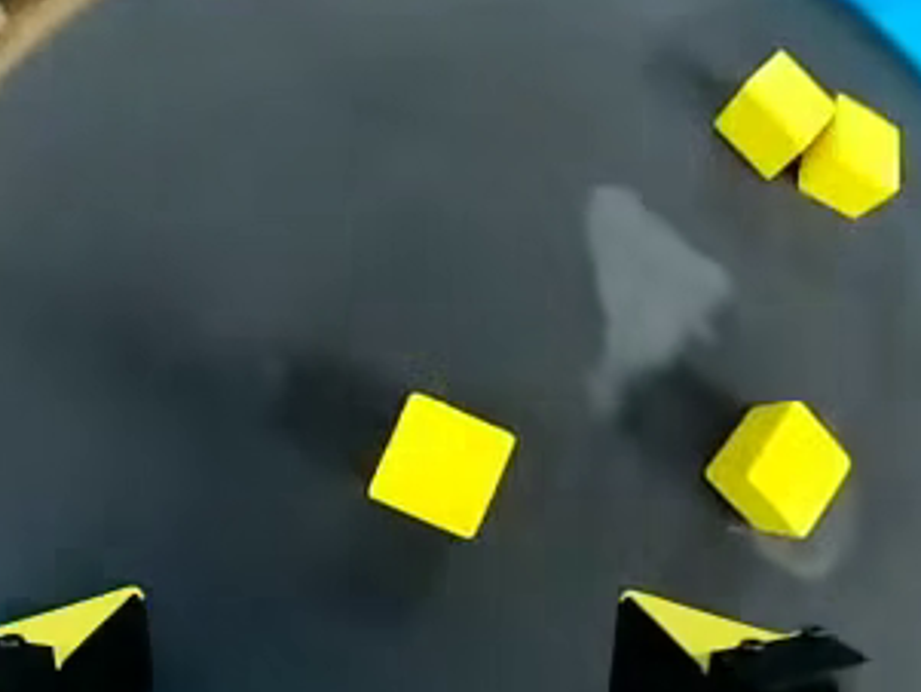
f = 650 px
1. width of the yellow cube at column 442, row 466?
About 30 millimeters across.
2. Guess how far the yellow cube at column 442, row 466 is from the lens.
Approximately 165 millimeters.
